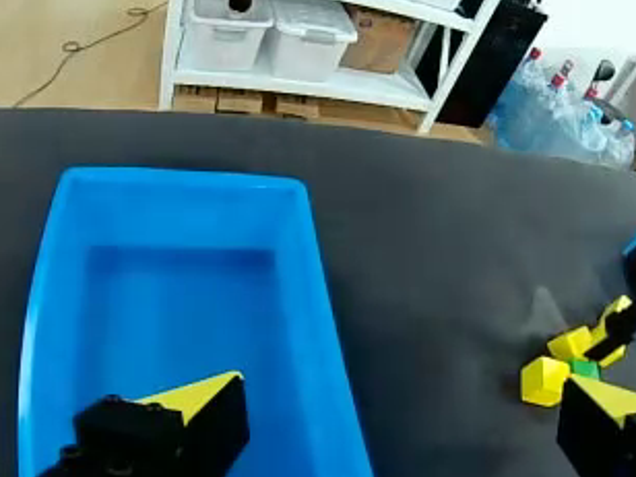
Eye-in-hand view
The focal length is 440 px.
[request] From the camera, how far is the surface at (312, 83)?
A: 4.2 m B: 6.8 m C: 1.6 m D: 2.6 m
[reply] C
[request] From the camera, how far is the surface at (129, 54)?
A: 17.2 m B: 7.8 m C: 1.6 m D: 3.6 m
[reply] C
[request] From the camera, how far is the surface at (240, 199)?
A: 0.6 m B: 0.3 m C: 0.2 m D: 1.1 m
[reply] B
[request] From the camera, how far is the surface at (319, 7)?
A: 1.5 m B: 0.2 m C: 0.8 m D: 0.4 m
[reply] A
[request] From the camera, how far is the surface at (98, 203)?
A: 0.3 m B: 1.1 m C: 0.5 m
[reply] A
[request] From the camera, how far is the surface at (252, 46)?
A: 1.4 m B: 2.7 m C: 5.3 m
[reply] A
